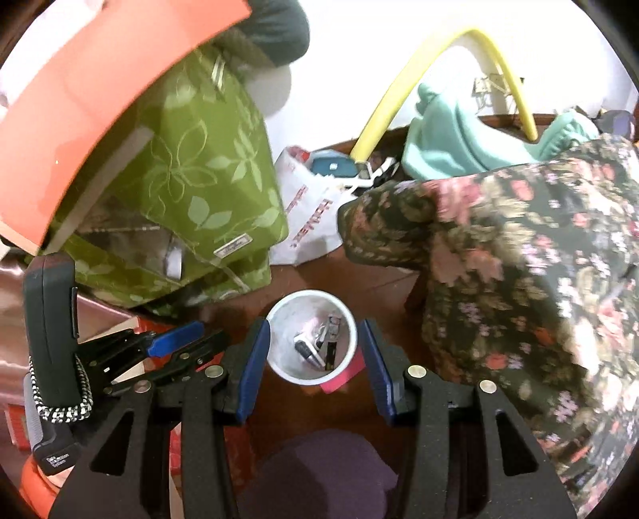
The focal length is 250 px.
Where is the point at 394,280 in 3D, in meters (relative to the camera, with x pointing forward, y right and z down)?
(0.648, 0.227, 0.047)

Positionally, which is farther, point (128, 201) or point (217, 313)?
point (217, 313)

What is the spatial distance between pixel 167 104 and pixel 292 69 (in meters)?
0.525

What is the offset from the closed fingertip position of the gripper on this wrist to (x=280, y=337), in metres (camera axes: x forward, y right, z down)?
(0.421, -0.075, 0.135)

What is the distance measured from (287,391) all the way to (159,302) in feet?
1.541

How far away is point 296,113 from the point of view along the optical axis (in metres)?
0.645

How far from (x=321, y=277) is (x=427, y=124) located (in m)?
0.532

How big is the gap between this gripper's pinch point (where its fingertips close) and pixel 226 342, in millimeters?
98

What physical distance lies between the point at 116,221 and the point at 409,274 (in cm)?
66.1

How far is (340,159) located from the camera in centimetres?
75.5

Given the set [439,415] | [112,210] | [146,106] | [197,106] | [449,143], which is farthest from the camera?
[449,143]

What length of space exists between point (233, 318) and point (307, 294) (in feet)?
1.152

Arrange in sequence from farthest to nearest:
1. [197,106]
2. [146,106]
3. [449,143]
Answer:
[449,143]
[197,106]
[146,106]

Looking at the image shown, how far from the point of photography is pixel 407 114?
0.678 m

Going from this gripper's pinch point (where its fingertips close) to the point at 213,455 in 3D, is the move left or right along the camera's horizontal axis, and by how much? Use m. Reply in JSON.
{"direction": "left", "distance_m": 0.025}

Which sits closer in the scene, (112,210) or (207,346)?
(207,346)

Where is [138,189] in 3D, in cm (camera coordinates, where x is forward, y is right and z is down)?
(21.1, -18.9, -8.1)

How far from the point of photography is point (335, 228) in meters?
0.649

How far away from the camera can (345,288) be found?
677 mm

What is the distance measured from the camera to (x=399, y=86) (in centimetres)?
55.9

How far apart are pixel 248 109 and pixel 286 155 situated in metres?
0.157

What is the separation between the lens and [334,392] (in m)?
0.575

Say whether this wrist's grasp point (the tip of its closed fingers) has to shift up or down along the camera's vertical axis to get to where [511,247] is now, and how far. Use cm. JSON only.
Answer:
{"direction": "up", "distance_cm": 4.9}

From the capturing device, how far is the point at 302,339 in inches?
24.39

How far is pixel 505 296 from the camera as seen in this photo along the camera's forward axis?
0.515 feet

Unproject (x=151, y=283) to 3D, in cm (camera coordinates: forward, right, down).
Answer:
(38.0, -29.2, 3.5)

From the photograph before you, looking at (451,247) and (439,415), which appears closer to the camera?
(439,415)
